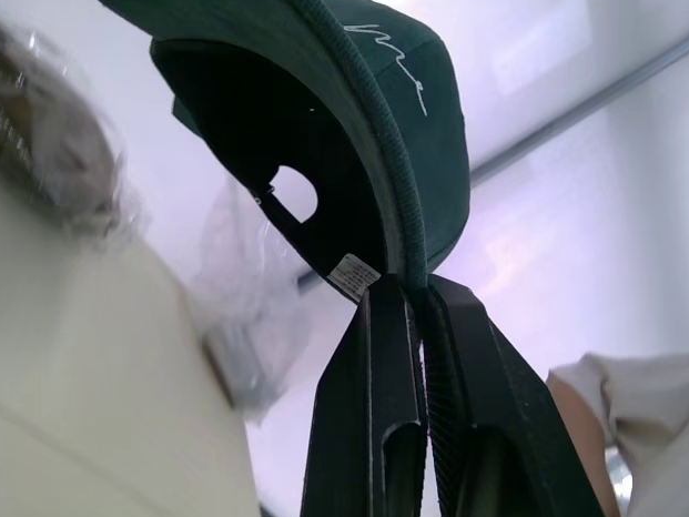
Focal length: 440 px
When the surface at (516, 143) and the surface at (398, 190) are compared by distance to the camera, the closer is the surface at (398, 190).
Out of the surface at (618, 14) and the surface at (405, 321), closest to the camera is the surface at (405, 321).
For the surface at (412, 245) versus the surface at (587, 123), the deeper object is the surface at (587, 123).
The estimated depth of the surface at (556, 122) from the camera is 877 mm.
